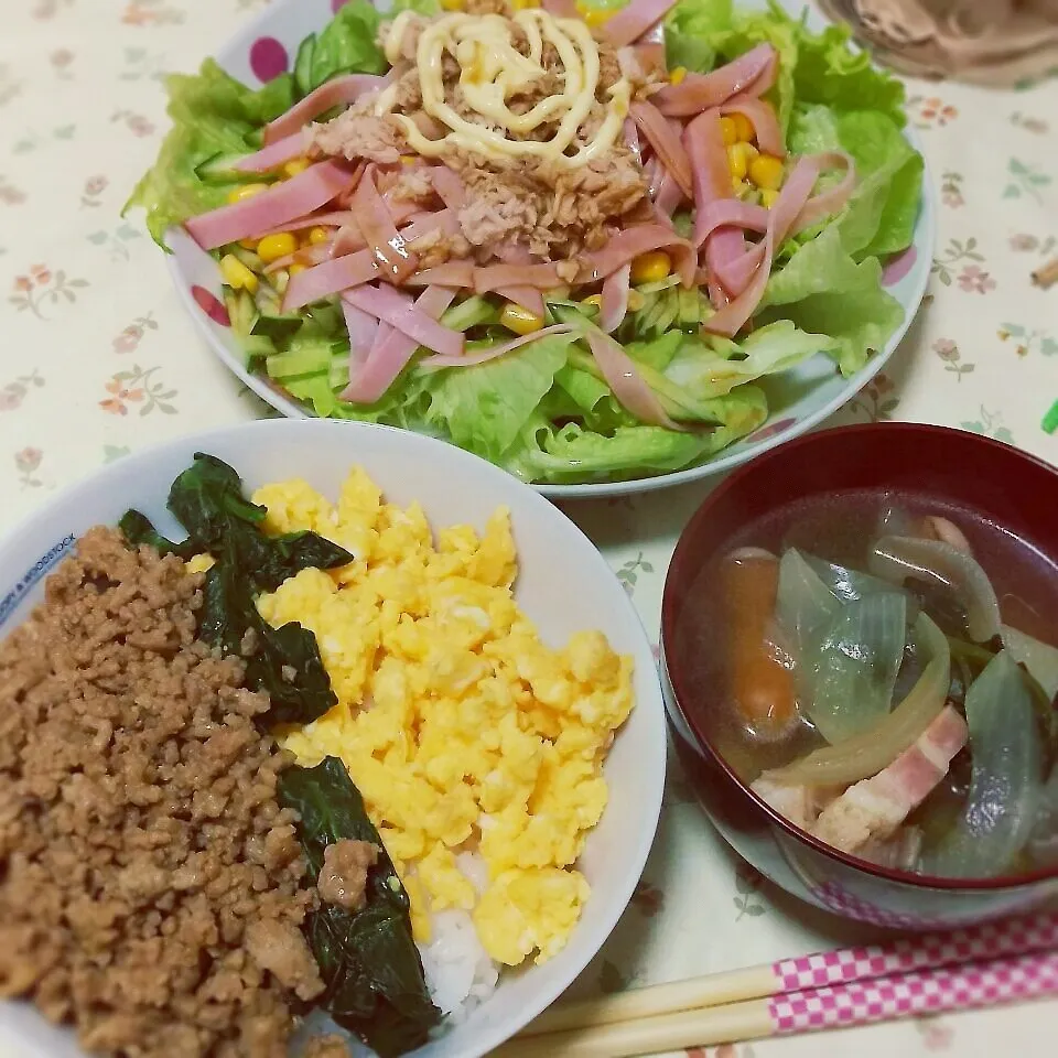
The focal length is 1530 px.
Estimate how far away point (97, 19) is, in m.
0.535
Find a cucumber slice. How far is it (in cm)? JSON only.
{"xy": [224, 170], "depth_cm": 45.4}
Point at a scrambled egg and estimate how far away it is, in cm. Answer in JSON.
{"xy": [452, 711], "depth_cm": 35.4}
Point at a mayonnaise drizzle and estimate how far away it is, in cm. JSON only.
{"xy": [503, 82], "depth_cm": 43.4}
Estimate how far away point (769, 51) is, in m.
0.461
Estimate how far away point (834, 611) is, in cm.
36.9
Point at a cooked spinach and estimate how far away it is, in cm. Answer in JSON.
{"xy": [247, 580], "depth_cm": 37.2}
